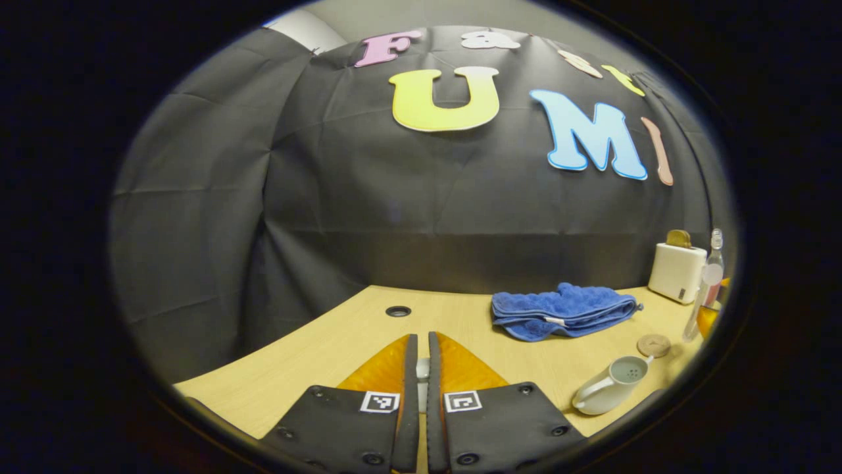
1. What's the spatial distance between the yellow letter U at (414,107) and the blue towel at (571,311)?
Approximately 711 mm.
